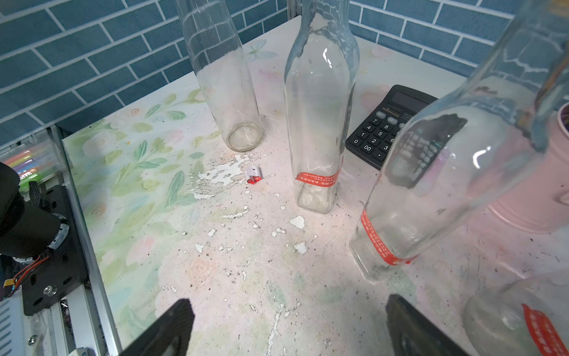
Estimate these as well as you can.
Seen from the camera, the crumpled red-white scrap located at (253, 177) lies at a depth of 348 mm.
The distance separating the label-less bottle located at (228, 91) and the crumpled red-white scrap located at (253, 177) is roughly 128 mm.
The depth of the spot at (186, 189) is 348 mm.
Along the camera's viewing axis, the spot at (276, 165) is 360 mm out.
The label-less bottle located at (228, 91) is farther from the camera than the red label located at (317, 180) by 59 mm.
